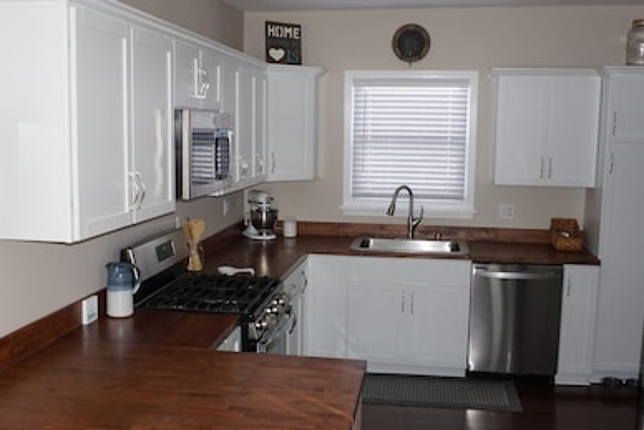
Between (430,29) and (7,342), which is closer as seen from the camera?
(7,342)

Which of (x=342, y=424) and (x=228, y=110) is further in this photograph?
(x=228, y=110)

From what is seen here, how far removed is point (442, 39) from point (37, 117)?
11.9ft

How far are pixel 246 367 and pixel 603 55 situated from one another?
376 centimetres

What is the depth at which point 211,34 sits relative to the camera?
464 cm

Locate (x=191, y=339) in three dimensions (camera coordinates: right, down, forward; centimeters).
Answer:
(-50, 48, 278)

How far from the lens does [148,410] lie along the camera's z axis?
2.09 meters

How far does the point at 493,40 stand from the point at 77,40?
3.67 meters

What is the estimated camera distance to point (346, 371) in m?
2.46

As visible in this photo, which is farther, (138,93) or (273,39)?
(273,39)

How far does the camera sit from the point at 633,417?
437cm

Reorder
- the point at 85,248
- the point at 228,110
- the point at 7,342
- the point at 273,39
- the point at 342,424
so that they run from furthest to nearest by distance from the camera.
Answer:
the point at 273,39
the point at 228,110
the point at 85,248
the point at 7,342
the point at 342,424

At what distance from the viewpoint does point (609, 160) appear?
473 cm

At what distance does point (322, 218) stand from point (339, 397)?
337 cm

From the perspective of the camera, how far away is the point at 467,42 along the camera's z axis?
5.19 metres

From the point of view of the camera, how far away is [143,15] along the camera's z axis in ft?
8.58

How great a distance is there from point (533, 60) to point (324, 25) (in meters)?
1.52

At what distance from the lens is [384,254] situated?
489 centimetres

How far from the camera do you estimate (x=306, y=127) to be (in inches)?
202

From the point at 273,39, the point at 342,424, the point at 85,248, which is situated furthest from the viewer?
the point at 273,39

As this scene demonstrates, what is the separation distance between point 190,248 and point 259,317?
995mm

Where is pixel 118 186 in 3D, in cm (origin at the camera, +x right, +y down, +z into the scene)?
(-71, -10, 252)

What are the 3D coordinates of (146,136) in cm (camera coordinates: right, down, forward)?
(-67, -30, 275)
